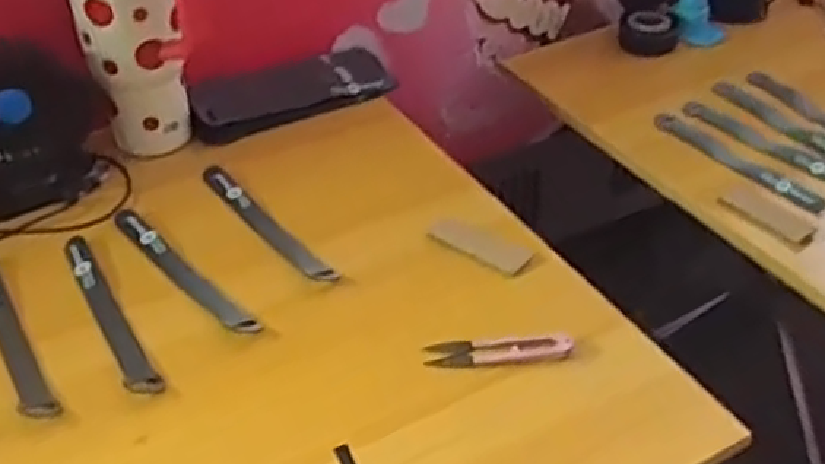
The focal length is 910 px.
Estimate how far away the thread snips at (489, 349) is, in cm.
63.2
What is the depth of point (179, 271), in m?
0.70
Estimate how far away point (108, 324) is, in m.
0.68
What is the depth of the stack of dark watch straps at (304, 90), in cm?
90.0
